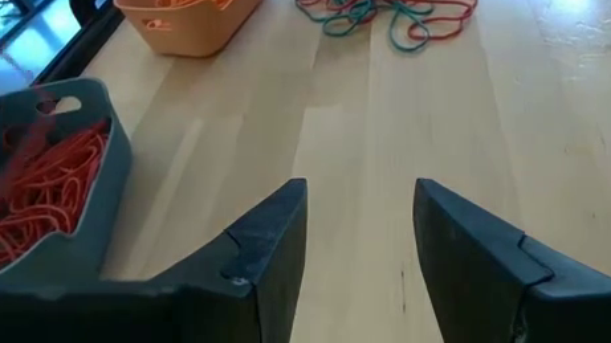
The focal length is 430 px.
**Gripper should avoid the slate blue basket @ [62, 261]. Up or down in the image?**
Up.

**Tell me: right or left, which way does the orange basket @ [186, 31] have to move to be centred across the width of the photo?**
Right.

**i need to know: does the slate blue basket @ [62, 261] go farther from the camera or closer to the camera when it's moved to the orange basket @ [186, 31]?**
Farther.

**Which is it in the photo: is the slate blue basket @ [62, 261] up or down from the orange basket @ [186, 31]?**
Down.

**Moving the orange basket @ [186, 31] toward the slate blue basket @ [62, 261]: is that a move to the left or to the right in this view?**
Left.

